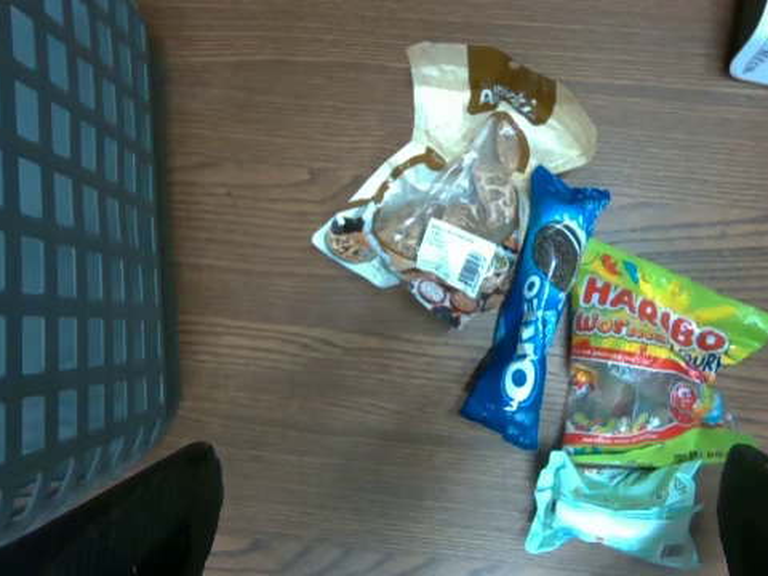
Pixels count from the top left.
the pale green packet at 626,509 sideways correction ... 108 mm right.
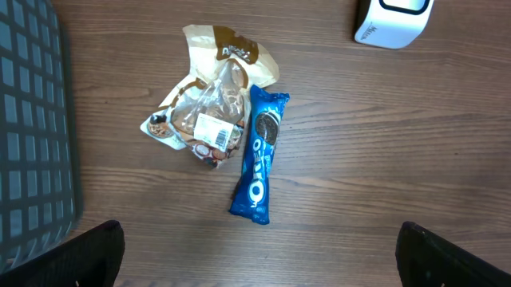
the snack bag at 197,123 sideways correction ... 79 mm left.
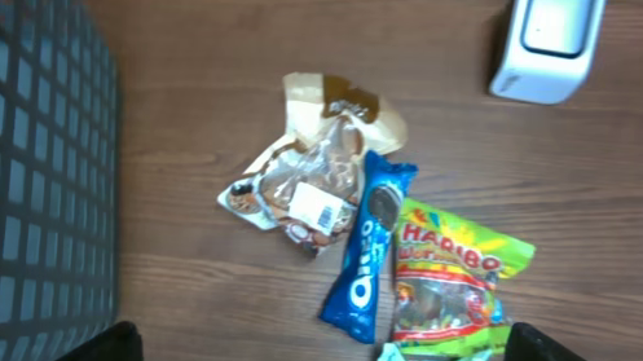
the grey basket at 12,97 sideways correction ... 194 mm left.
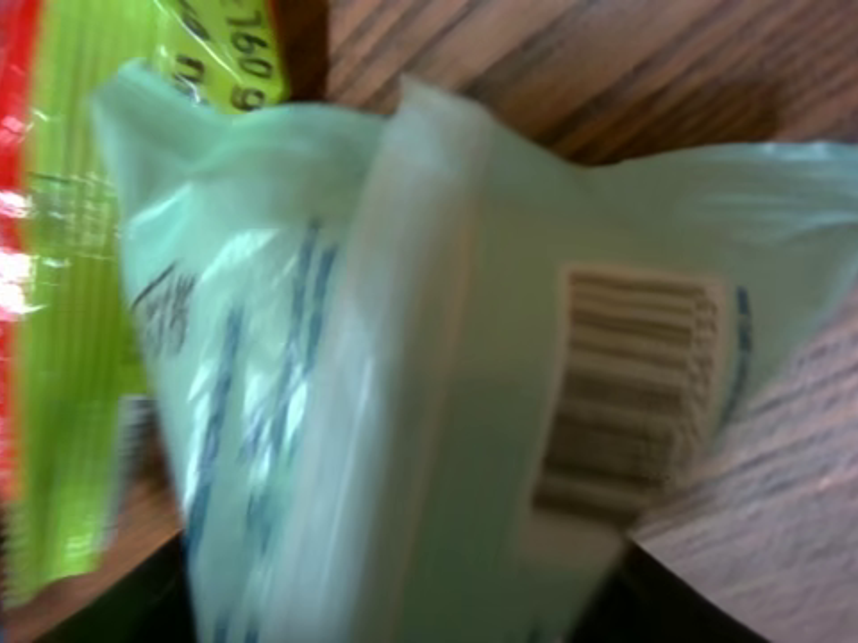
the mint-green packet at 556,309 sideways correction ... 16 mm right.
